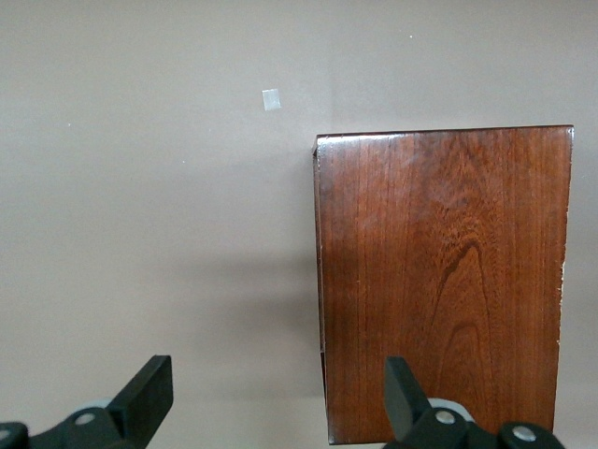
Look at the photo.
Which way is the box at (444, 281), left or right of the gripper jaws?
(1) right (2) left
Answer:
(1)
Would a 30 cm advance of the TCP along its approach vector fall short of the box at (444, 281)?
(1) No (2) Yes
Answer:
(1)
